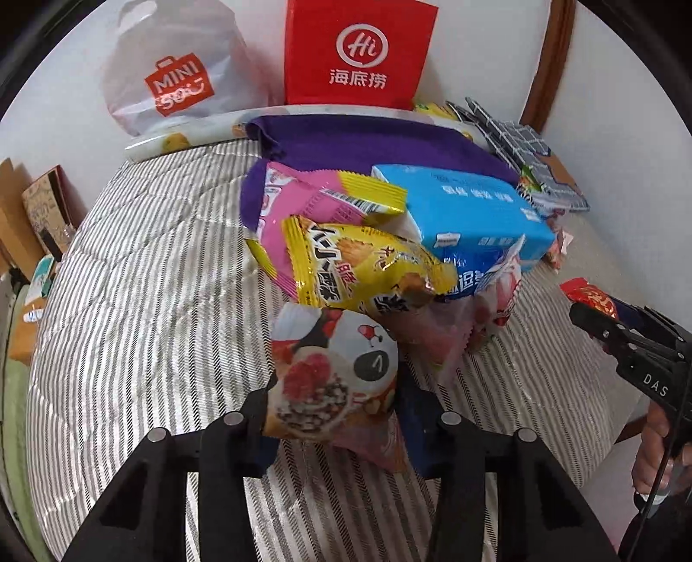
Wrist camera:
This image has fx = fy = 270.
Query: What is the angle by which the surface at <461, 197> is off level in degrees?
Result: Approx. 4 degrees.
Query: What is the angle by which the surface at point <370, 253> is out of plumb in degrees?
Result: Approx. 72 degrees.
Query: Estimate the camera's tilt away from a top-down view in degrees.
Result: Approx. 40 degrees.
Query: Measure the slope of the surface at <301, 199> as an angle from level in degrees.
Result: Approx. 20 degrees.
